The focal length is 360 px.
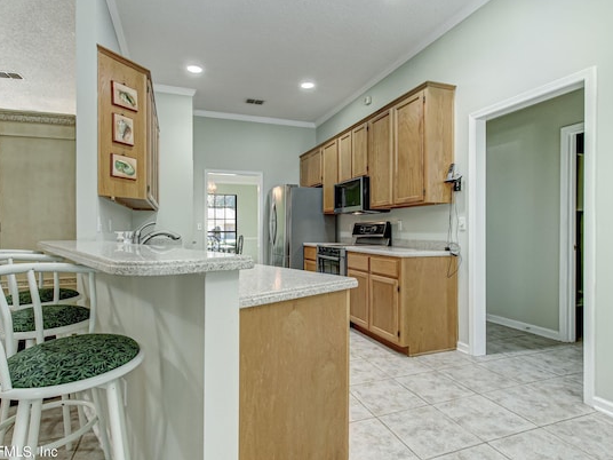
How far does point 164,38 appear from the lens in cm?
350

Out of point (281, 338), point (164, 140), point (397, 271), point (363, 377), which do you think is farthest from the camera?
point (164, 140)

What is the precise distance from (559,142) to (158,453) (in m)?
4.07

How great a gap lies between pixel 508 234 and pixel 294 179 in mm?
3382

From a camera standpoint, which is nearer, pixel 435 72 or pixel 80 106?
pixel 80 106

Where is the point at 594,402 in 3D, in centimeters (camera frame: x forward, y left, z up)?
(215, -169, -101)

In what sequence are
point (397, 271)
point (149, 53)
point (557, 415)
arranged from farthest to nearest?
1. point (149, 53)
2. point (397, 271)
3. point (557, 415)

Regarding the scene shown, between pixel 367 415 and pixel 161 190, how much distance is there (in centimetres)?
383

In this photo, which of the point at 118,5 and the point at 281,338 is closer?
the point at 281,338

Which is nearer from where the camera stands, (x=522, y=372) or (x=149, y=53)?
(x=522, y=372)

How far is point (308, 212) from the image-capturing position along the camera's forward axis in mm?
5256

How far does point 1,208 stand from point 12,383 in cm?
201

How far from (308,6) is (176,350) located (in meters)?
3.00

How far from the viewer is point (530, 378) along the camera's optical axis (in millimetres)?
2588

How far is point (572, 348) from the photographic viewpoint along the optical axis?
3256mm

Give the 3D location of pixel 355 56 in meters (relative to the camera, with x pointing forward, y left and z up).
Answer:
(3.92, -0.53, 1.89)

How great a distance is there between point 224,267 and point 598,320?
7.67 ft

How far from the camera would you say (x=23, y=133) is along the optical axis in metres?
2.37

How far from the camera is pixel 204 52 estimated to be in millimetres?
3796

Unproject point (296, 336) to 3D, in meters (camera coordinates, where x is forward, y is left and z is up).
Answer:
(1.29, 0.04, -0.39)

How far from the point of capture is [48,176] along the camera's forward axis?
7.98 ft

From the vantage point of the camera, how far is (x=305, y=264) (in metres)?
5.08

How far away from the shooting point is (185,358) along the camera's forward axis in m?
1.04
